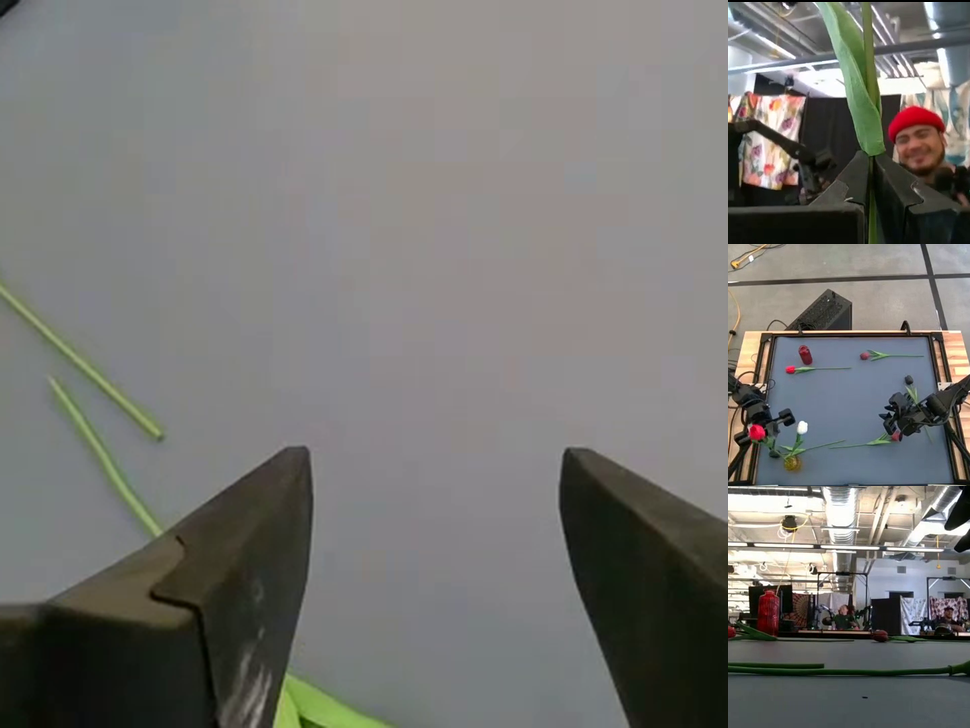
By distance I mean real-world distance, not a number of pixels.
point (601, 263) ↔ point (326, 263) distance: 5.0 in
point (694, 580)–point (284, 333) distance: 10.2 in
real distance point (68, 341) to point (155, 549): 12.6 in
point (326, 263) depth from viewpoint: 12.6 in
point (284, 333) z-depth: 12.3 in
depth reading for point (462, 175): 12.3 in
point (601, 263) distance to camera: 10.8 in
